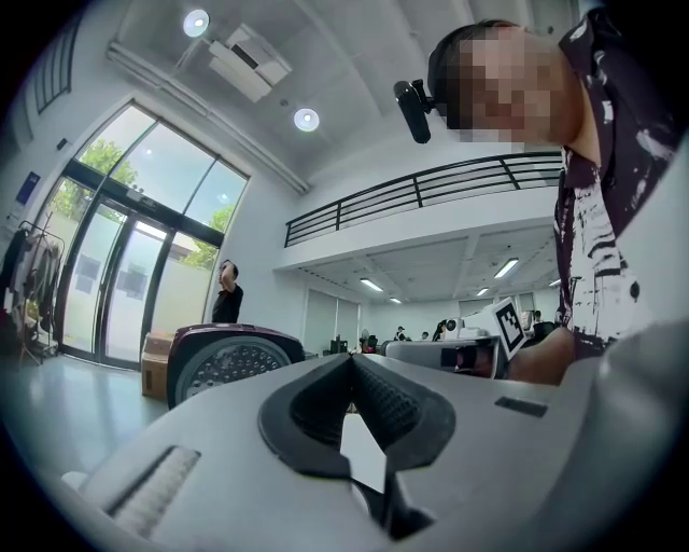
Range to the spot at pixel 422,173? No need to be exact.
The camera depth at the spot at pixel 422,173 is 2.3 m.
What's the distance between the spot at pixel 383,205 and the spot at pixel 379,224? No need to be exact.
The real-world distance between the spot at pixel 383,205 and the spot at pixel 379,224 is approximately 0.6 m.
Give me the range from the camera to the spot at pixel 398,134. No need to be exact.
From the viewpoint of this photo, the spot at pixel 398,134 is 3.0 m away.
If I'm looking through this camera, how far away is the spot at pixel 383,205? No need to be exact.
From the lens, the spot at pixel 383,205 is about 2.7 m away.
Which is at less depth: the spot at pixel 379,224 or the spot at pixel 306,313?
Comparing how far the spot at pixel 379,224 and the spot at pixel 306,313 are from the camera, the nearer is the spot at pixel 379,224.
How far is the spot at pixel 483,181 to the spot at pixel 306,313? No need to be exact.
The 3D distance between the spot at pixel 483,181 and the spot at pixel 306,313 comes to 4.7 m.
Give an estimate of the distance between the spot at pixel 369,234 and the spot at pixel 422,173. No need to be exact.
A string stretched from the spot at pixel 369,234 to the spot at pixel 422,173 would measure 1.4 m.
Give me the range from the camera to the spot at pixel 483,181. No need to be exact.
The spot at pixel 483,181 lies at roughly 1.9 m from the camera.
